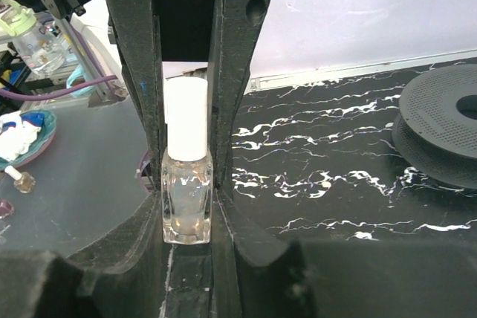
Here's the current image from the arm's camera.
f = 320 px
1. Tell me the move, in the camera's own directions (left/right, up/down, forward/back), that brings the grey spool at (454, 98) to where the bottle at (187, 159) is.
39.3 centimeters left, then 8.5 centimeters down, then 35.1 centimeters back
2. The white cap at (185, 90) doesn't move. Which way, right or left, does the grey spool need to travel in the image to reach it?
Left
3. Is the bottle narrower than a width of 3.9 centimeters? Reply YES or NO.
YES
4. I need to know whether the white cap at (185, 90) is narrow enough for fingers that open to 3 centimeters. Is it? Reply YES or NO.
YES
5. In the frame, which way do you look from the white cap at (185, 90) to find the bottle: down or up?
Down
6. The grey spool is staying where it is; to get the white cap at (185, 90) there, must it go farther from the camera or closer to it?
Farther
